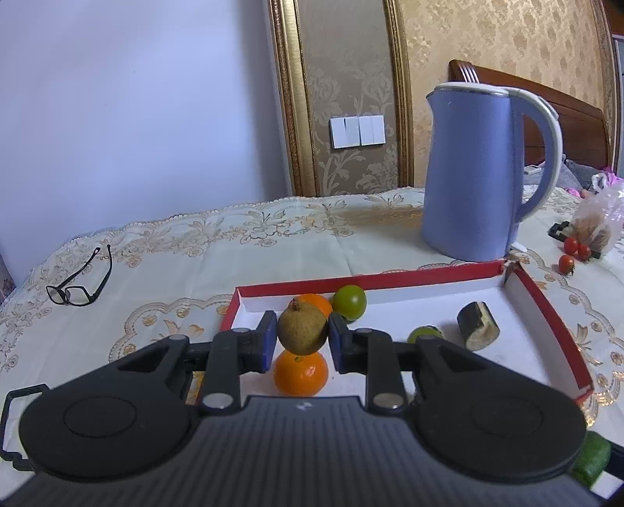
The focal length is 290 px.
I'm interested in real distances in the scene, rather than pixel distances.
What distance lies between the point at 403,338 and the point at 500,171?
9.30 inches

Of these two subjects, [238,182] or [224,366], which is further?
[238,182]

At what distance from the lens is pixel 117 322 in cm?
31.1

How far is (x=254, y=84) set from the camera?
0.76m

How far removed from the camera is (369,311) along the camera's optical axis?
291 millimetres

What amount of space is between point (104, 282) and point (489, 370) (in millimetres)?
496

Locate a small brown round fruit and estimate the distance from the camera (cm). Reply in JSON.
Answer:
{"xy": [302, 330], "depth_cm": 13.3}

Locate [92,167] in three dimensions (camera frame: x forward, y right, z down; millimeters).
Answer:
(732, -682, -257)

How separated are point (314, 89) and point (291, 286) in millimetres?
640

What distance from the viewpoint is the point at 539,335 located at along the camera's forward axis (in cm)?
20.8

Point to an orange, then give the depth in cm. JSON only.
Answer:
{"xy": [300, 373], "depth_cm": 20.0}

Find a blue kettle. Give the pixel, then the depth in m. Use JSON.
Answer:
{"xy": [474, 172], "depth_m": 0.302}

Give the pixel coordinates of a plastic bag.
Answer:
(599, 217)

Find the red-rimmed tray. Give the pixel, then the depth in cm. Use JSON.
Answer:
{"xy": [546, 308], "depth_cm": 20.9}

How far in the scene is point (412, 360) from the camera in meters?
0.09

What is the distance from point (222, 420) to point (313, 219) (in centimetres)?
46.4

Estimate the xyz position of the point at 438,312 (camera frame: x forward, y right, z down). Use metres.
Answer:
(0.274, 0.140, 0.069)

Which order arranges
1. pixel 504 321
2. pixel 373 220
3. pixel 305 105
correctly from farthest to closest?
pixel 305 105 > pixel 373 220 > pixel 504 321

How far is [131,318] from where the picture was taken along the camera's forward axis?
1.040 feet

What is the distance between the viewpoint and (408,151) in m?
0.86

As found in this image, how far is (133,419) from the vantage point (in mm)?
48

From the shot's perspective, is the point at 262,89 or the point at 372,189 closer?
the point at 262,89

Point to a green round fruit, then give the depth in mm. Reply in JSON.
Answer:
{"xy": [350, 302], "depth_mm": 271}
